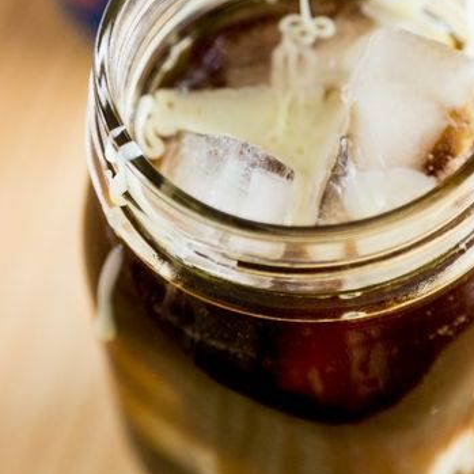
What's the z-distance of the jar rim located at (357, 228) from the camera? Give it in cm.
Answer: 33.8 centimetres
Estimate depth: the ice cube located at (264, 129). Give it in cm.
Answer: 39.1 centimetres
